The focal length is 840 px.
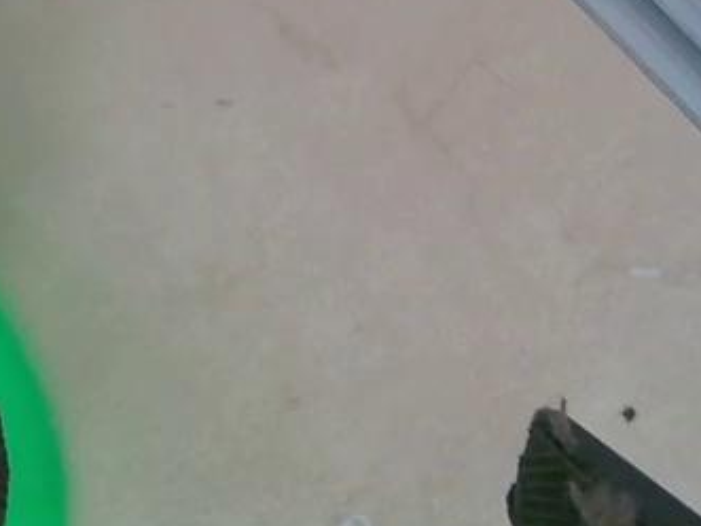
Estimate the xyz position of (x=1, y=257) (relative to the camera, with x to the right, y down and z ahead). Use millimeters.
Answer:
(-95, -1, 219)

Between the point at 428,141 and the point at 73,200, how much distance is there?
0.333 feet

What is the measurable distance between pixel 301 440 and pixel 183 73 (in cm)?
10.6

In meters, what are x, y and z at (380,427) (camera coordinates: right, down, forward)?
(0.007, 0.044, 0.234)

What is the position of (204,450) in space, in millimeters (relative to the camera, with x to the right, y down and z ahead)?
(-39, 49, 226)

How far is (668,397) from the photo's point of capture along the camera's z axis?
0.247m

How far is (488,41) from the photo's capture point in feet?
0.803

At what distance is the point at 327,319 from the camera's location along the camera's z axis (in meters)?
0.233

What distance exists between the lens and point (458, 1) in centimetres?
24.4

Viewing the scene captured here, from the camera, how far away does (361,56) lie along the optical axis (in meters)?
0.238

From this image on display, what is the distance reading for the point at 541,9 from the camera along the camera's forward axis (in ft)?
0.821

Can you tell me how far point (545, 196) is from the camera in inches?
9.66

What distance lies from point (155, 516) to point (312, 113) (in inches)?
4.59

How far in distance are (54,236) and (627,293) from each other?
16.1 cm

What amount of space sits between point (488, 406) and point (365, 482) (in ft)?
0.129

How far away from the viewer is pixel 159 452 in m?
0.224

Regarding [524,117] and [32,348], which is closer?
[32,348]

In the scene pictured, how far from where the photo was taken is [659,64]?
26.2 centimetres

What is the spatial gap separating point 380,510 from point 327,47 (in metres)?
0.128
